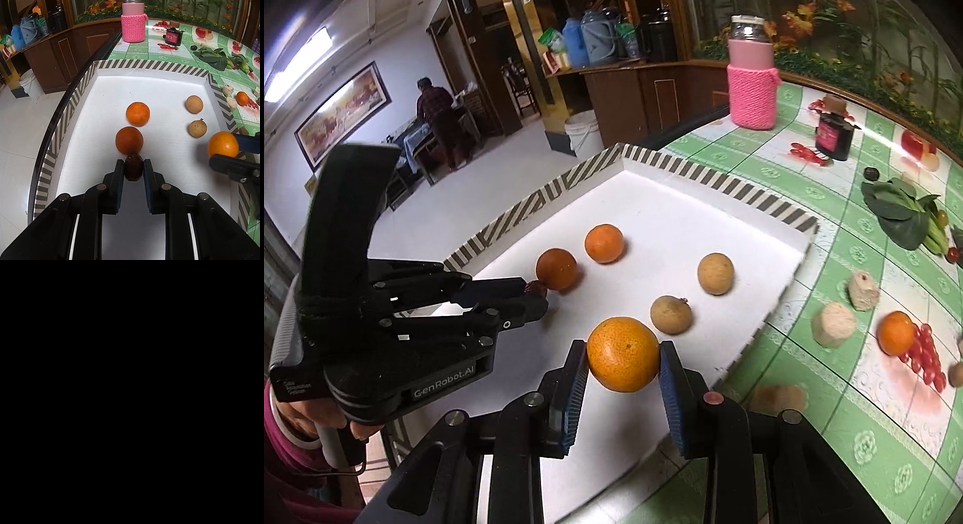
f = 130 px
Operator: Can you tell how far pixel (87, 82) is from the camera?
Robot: 191 mm
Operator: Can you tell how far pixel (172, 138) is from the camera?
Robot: 154 mm
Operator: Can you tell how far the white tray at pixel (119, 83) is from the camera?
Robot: 214 mm
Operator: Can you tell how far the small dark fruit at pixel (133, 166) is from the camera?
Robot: 114 mm
